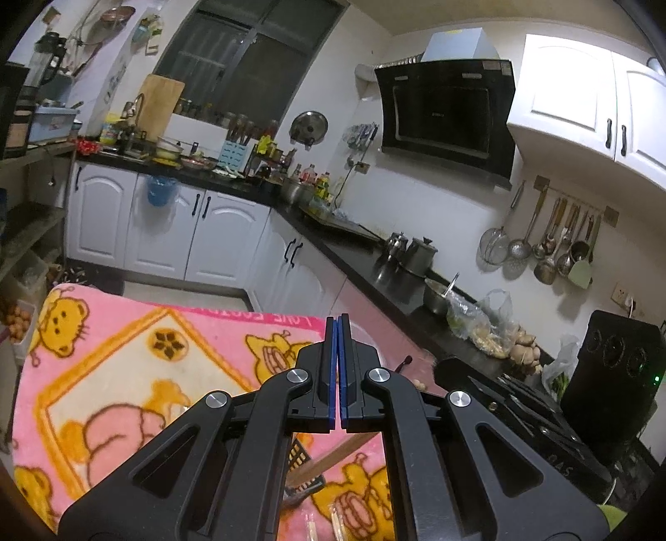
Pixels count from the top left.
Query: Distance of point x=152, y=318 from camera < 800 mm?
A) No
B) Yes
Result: B)
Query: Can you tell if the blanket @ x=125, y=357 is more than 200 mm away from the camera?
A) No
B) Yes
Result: B)
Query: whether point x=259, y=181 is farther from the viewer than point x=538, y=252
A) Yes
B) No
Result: A)
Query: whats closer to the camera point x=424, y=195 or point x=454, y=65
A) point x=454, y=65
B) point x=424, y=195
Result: A)
